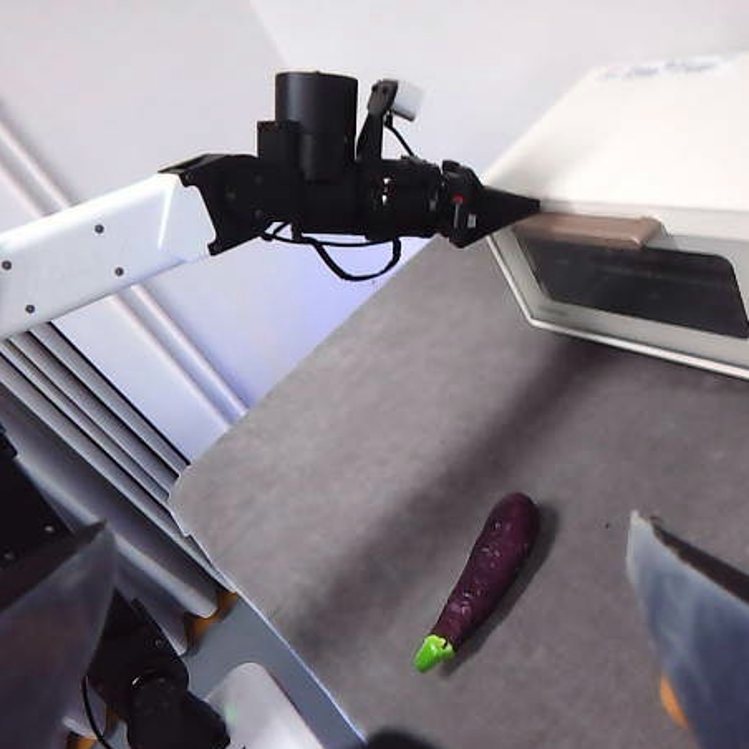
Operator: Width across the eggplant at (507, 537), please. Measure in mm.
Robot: I'd estimate 36 millimeters.
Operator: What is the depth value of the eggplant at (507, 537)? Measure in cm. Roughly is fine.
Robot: About 62 centimeters from the camera.
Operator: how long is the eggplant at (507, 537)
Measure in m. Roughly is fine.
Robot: I'd guess 0.15 meters.
